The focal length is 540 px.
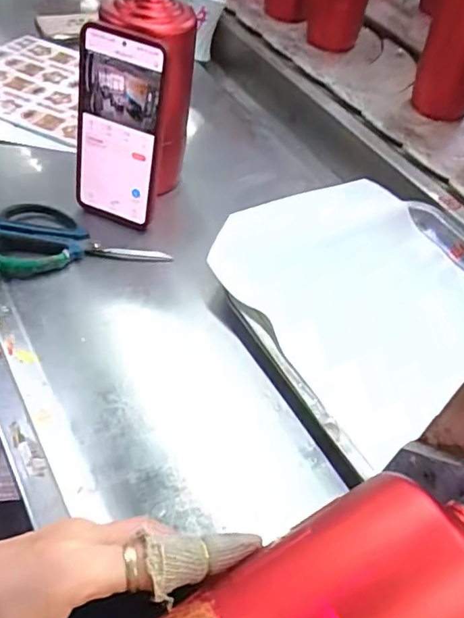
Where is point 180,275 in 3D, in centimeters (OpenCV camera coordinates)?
(-4.8, -3.1, 51.1)

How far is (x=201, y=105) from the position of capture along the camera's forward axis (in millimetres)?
795

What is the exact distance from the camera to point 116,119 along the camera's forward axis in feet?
1.636

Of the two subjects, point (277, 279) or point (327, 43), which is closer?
point (277, 279)

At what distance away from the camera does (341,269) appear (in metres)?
0.560

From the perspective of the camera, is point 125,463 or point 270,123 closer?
point 125,463

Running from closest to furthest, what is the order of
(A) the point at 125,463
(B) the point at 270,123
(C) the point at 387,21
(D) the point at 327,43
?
(A) the point at 125,463
(B) the point at 270,123
(D) the point at 327,43
(C) the point at 387,21

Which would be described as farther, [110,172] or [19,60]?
[19,60]

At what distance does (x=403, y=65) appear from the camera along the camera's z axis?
0.814 m

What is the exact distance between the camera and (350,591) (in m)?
0.222

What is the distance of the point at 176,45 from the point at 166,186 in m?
0.143

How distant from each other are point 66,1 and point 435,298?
818 millimetres

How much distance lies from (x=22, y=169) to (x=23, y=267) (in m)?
0.189

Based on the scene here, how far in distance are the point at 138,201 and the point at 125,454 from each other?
0.832 feet

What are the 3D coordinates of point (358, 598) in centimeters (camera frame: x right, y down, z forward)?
(5.3, 12.1, 22.1)

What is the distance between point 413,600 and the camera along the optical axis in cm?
22.3

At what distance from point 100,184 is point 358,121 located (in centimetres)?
35.5

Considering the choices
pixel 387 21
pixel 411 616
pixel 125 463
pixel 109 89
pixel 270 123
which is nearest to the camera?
pixel 411 616

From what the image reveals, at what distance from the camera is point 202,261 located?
51.8cm

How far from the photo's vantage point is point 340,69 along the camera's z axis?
0.793 meters

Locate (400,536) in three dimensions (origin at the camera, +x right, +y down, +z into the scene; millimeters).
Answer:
(74, 100, 234)

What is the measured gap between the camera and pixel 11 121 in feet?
2.148

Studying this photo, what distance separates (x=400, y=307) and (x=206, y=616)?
448 millimetres
